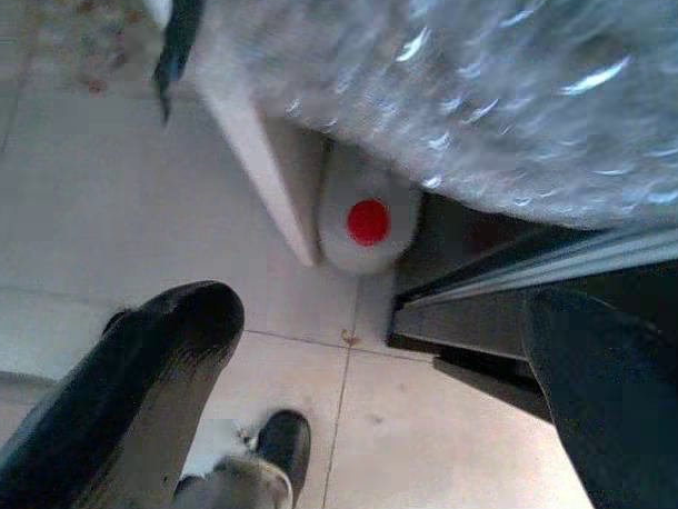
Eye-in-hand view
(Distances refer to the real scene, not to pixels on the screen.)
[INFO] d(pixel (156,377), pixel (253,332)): 595 millimeters
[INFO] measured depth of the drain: drain not found
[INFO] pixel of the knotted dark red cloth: not in this picture
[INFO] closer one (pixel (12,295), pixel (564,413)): pixel (564,413)
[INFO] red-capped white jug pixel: (366,221)
